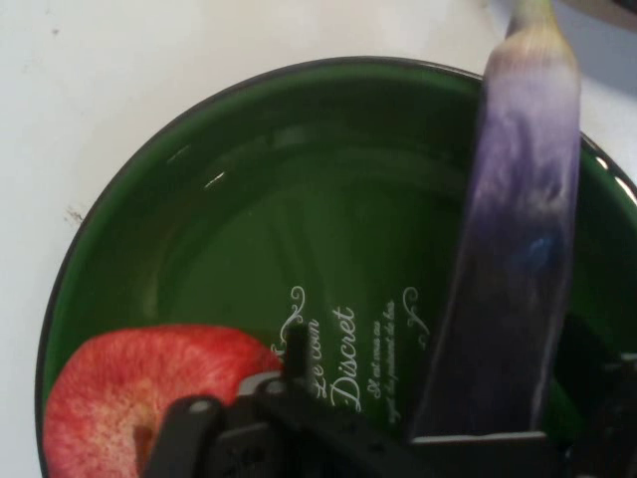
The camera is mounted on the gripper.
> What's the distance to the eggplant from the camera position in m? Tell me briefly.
Roughly 0.168 meters.
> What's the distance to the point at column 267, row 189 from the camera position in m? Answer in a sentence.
Its depth is about 0.236 meters.
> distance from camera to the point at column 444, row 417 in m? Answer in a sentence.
It's 0.170 meters away.
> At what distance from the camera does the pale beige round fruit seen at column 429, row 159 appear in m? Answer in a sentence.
I can't spot any pale beige round fruit.
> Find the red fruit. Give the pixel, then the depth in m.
column 138, row 399, 0.174 meters
